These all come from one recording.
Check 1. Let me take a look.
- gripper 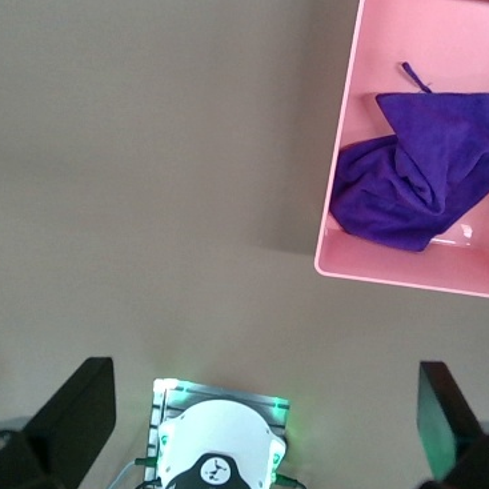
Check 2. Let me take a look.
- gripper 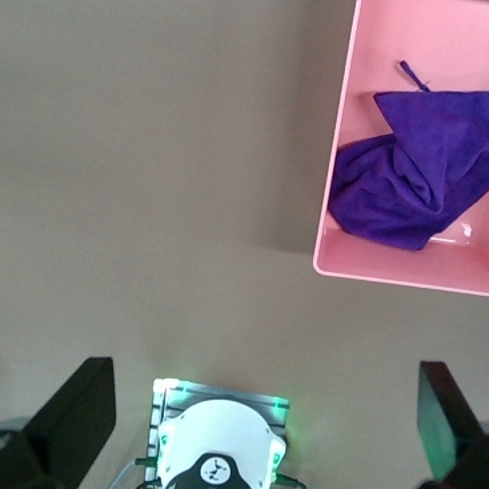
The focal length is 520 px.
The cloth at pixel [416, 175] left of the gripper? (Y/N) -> N
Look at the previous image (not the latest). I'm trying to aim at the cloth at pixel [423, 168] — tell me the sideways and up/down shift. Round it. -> Move 14 cm to the right and 3 cm up to align with the cloth at pixel [423, 168].
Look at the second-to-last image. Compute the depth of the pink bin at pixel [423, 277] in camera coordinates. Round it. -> The depth is 57 cm.
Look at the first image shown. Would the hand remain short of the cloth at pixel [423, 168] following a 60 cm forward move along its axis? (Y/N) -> N
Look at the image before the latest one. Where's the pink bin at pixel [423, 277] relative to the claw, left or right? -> Right, no doubt.
